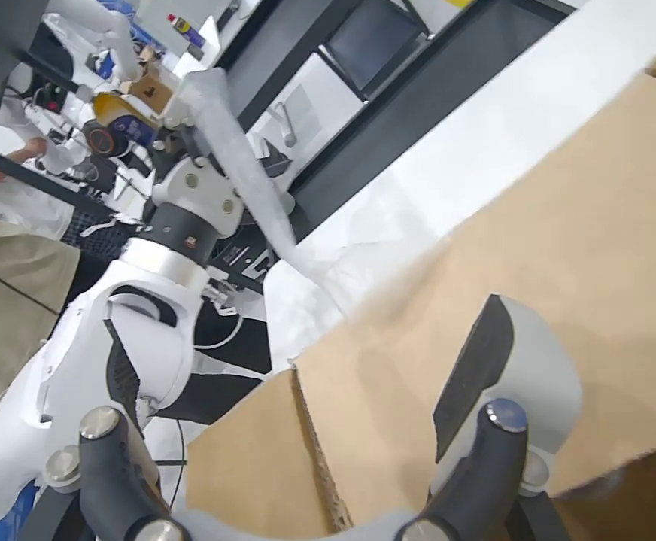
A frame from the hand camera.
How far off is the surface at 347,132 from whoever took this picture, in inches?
Estimated at 36.6in.

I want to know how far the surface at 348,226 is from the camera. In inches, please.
Looks like 19.6in.

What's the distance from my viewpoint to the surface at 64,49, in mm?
The camera is 1143mm from the surface at 64,49.

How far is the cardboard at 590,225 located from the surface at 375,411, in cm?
I get 12.8cm.

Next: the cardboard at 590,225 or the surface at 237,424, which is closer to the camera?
The cardboard at 590,225 is closest.

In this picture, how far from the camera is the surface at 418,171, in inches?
Maybe 17.8in.

